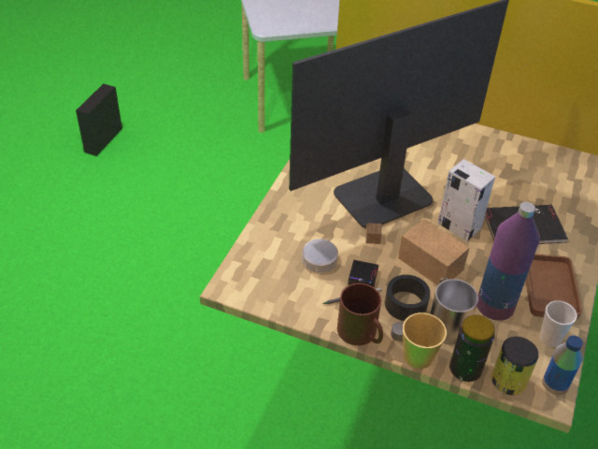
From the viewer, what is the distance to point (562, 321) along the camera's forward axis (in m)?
1.719

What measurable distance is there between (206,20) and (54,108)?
0.941m

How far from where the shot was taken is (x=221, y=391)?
2.371 meters

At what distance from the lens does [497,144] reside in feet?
7.259

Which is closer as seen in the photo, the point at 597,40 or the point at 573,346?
the point at 573,346

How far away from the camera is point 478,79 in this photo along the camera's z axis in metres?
1.928

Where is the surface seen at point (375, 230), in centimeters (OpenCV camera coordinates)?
(18.5, 1.5, 190.8)

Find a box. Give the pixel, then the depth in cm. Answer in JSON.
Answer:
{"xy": [465, 199], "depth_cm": 186.7}

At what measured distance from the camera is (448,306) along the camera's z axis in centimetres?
176.3

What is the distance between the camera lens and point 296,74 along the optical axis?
63.28 inches

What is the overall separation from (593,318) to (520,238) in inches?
46.42

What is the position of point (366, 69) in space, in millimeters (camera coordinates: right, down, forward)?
(147, -335, 1703)

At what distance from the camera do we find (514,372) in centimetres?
157.3

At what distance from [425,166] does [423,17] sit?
1.309 ft

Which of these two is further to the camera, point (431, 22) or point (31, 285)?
point (31, 285)

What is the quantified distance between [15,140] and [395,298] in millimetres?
2030

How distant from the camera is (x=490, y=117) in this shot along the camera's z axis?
7.363 feet
